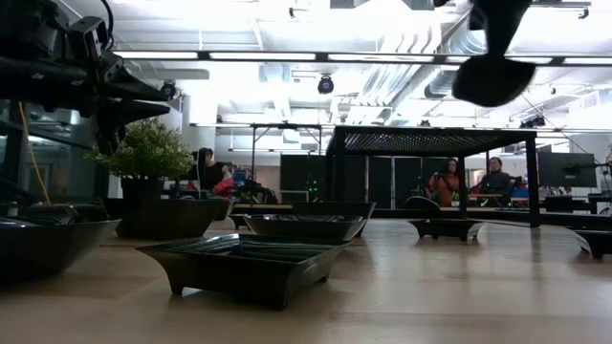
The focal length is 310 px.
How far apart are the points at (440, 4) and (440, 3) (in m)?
0.003
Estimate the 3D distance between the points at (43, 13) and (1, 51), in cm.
6.9
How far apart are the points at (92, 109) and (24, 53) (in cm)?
10.9
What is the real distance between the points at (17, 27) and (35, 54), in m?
0.036
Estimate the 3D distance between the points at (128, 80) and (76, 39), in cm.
8.0
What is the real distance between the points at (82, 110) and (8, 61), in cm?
9.3
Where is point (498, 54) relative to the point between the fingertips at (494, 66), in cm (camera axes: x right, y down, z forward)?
-0.1, -1.1, -0.9
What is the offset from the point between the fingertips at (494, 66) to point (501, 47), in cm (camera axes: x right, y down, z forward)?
0.0, -1.8, -1.3
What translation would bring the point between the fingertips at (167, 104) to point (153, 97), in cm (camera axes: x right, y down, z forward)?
-1.0, -0.5, -2.0
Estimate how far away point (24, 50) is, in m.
0.396
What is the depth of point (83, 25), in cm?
35.0
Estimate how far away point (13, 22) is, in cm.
38.0
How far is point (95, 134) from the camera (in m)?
0.437
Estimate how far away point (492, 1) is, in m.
0.346
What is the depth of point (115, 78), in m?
0.405
